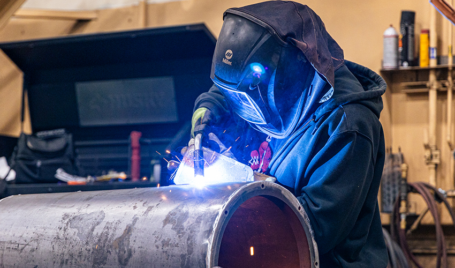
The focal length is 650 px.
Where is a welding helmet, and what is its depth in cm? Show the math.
Position in the image: (263, 77)
Edge pixels: (222, 24), (301, 120)
Apparent size = sqrt((301 - 222)**2 + (120 - 24)**2) = 124 px
True size ~ 29.4 cm
Depth = focal length * true size / apparent size = 650 * 29.4 / 124 = 154.1 cm
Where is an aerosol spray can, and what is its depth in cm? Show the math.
Position in the image: (407, 38)
Edge pixels: (407, 10), (407, 66)
Apparent size = 66 - 10 = 56 px
True size ~ 23.8 cm
Depth = focal length * true size / apparent size = 650 * 23.8 / 56 = 276.2 cm
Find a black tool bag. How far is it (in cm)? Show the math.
Position in the image: (43, 156)
Edge pixels: (13, 169), (72, 143)
Apparent size = sqrt((72 - 13)**2 + (169 - 143)**2) = 64 px
True size ~ 30.8 cm
Depth = focal length * true size / apparent size = 650 * 30.8 / 64 = 312.8 cm
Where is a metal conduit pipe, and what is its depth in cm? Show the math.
Position in the image: (432, 104)
Edge pixels: (432, 9), (432, 184)
Apparent size = 184 - 9 = 175 px
True size ~ 74.7 cm
Depth = focal length * true size / apparent size = 650 * 74.7 / 175 = 277.5 cm
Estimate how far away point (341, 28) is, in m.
2.94
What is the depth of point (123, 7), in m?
3.35
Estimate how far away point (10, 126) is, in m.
3.54
